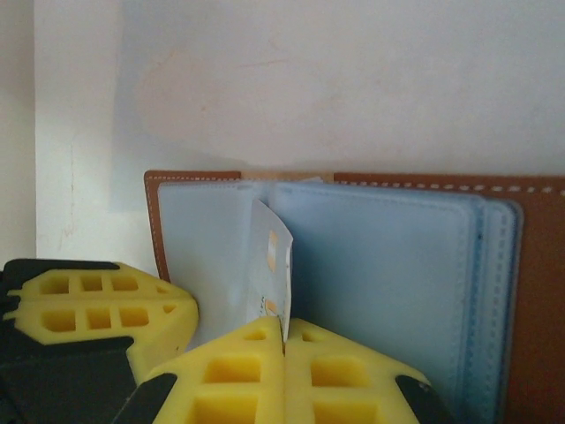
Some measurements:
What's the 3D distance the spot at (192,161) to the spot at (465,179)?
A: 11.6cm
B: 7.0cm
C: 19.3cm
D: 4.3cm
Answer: A
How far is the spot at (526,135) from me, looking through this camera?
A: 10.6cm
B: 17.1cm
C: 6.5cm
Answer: C
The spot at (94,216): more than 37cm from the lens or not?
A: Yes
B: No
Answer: B
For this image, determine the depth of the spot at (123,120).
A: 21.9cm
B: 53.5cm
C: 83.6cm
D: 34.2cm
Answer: A
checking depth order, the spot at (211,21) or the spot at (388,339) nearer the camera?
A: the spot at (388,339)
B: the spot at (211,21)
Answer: A
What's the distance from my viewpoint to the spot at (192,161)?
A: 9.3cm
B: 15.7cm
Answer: B
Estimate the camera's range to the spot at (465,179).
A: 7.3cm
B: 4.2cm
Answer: A
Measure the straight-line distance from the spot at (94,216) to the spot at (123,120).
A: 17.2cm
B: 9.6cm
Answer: B
